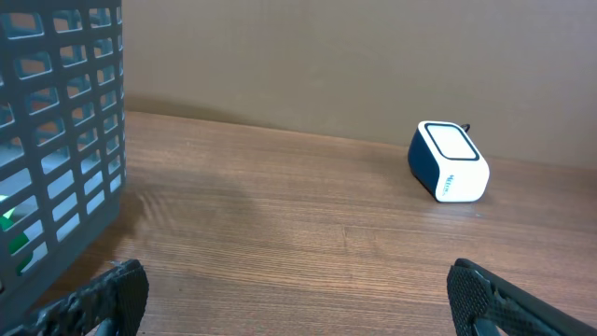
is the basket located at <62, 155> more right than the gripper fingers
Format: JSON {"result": false}
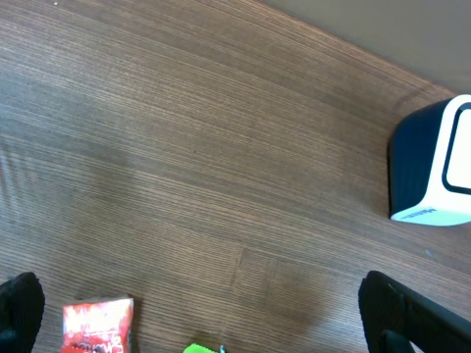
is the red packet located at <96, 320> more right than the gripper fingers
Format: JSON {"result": false}
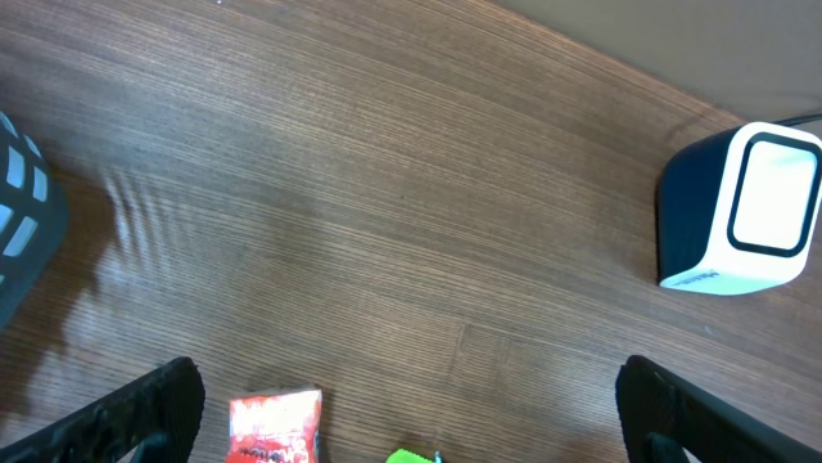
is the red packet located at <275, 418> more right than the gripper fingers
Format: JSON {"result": false}
